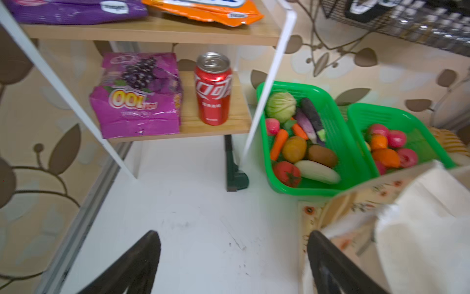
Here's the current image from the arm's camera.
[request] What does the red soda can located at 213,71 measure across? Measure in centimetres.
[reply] Close to 5.9cm.
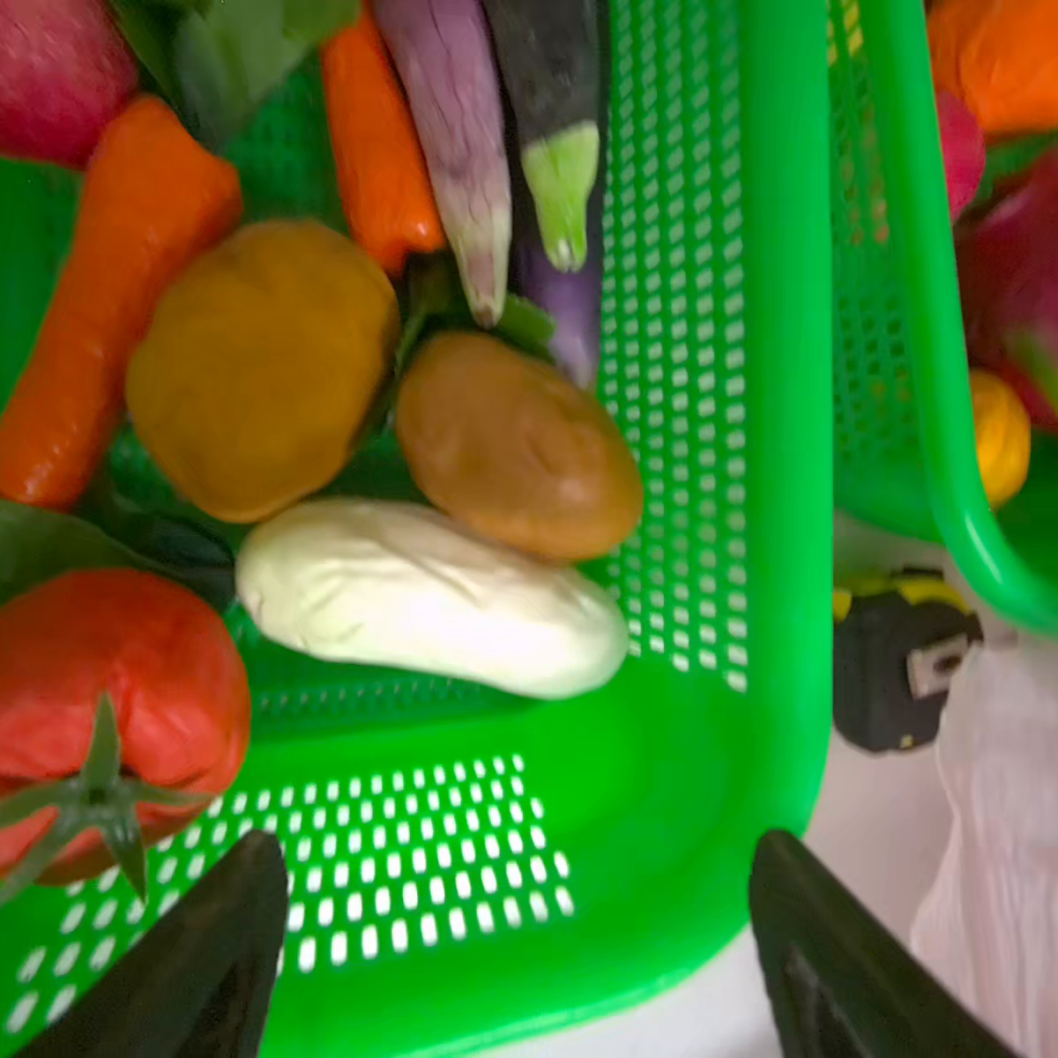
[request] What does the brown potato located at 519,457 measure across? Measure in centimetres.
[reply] Close to 5.1cm.
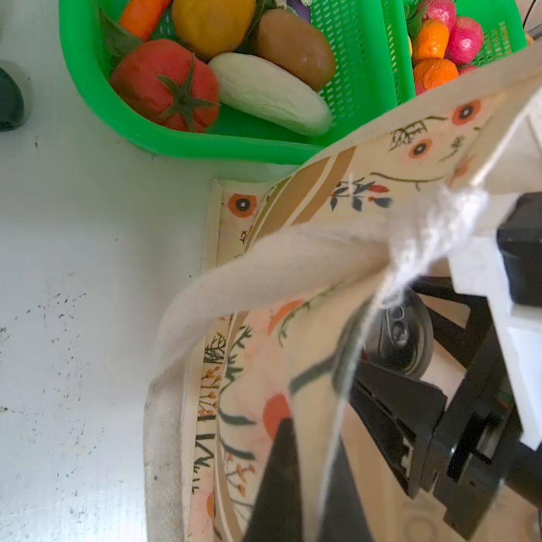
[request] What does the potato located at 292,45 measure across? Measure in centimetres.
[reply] Close to 4.7cm.
